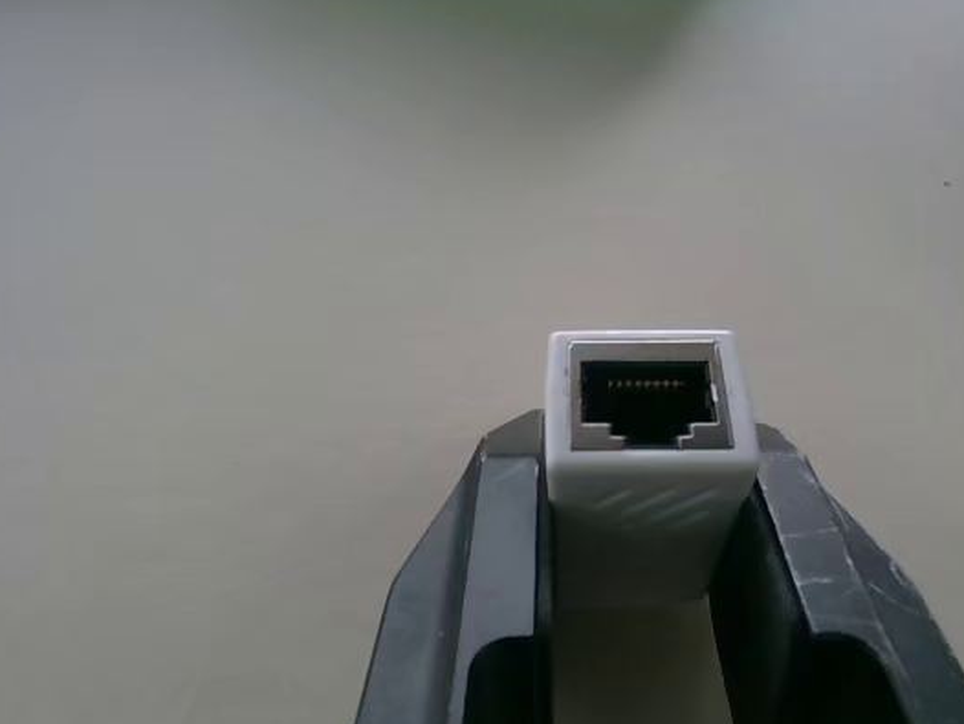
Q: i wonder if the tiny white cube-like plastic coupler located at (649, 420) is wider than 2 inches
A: no
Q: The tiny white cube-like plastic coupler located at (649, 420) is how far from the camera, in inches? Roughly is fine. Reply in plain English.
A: Maybe 3 inches.
